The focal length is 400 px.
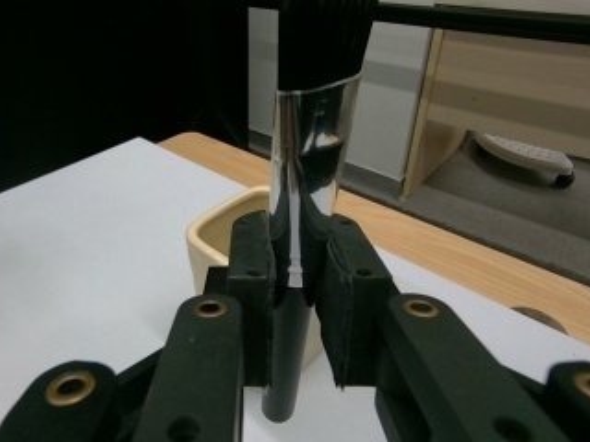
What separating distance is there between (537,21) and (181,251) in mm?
839

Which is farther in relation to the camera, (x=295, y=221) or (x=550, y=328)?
(x=550, y=328)

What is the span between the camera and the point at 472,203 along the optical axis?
158.5 cm

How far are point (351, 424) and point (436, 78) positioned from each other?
1.27 meters

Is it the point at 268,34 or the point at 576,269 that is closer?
the point at 576,269

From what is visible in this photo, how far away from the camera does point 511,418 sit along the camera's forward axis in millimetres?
48

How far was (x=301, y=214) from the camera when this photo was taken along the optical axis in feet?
0.24

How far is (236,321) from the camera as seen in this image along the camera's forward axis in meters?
0.06

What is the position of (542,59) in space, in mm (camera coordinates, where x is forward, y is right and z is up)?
(1127, 656, 430)

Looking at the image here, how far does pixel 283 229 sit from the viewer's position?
74mm

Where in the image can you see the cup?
[218, 242]

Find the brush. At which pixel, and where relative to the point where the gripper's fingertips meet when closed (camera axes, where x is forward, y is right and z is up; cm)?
[314, 118], offset (-4.6, 0.5, 2.3)

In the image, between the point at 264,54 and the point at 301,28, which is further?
the point at 264,54

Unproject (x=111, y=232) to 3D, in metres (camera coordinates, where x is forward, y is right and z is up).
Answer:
(0.408, -0.195, -0.013)

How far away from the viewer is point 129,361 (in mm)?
285

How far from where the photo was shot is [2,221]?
1.367 feet

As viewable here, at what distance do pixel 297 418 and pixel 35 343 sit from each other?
0.687 ft

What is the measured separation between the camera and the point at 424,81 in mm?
1321

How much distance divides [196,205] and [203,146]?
19.3 centimetres
